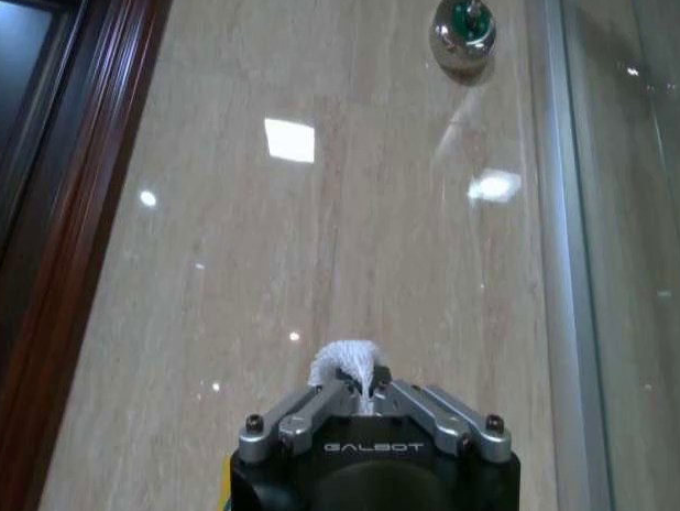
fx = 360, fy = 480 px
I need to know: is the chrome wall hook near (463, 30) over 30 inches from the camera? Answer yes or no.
no
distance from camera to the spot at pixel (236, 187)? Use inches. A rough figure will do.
approx. 16 inches
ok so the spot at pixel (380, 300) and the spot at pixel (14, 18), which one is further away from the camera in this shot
the spot at pixel (14, 18)
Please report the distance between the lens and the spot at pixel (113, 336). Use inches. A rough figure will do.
approx. 14 inches
